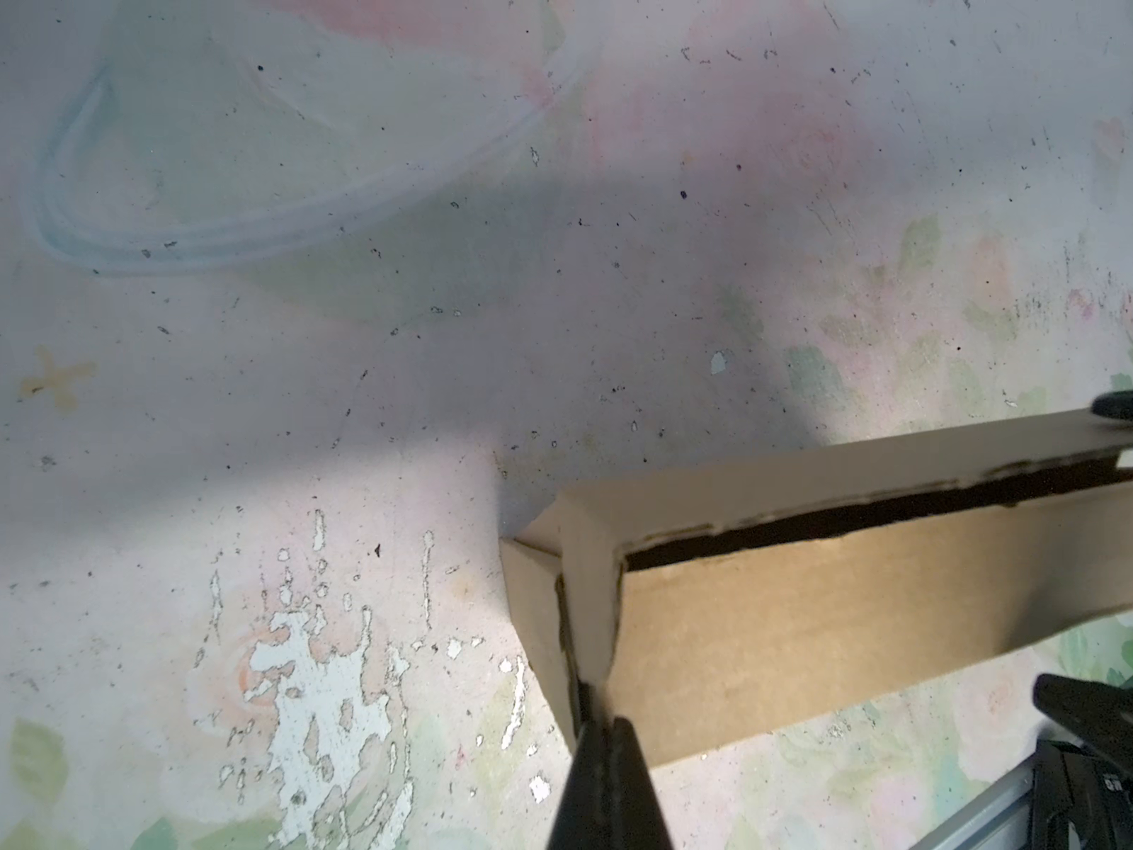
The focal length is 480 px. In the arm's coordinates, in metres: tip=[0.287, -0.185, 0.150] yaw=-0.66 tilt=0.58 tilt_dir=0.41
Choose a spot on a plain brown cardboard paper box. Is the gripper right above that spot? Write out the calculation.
Plain brown cardboard paper box: pixel (765, 591)
Spot straight below the gripper: (580, 709)
Gap right in the picture ≈ 0.037 m
Gap up in the picture ≈ 0.025 m
Picture right, in the arm's axes = (cos(yaw), sin(yaw)) = (cos(-0.66), sin(-0.66)) = (0.790, -0.613)
Picture up, in the arm's axes = (-sin(yaw), cos(yaw)) = (0.613, 0.790)
Move = gap right × picture right + gap up × picture up = 0.037 × (0.790, -0.613) + 0.025 × (0.613, 0.790) = (0.045, -0.003) m
Goal = tip + move = (0.287, -0.185) + (0.045, -0.003) = (0.332, -0.188) m
Distance to move = √(0.045² + (-0.003)²) = 0.045 m
Lined up (within 0.02 m)? 0.045 ≥ 0.02, so no
